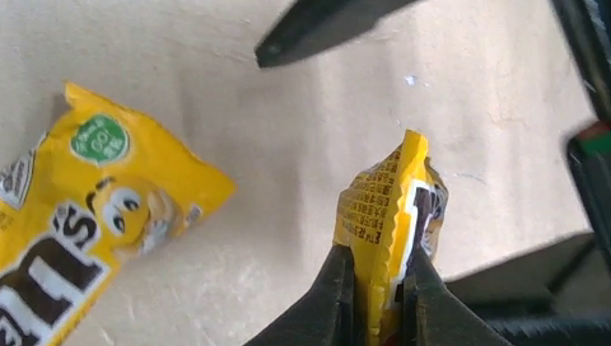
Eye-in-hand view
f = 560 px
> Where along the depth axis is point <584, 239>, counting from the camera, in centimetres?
~14.9 centimetres
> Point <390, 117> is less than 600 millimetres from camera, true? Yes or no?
yes
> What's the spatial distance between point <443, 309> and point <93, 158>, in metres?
~0.116 metres
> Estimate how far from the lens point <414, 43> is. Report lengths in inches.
~11.1 inches
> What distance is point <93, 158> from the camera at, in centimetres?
~16.8 centimetres
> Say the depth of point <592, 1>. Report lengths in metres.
~0.102 metres
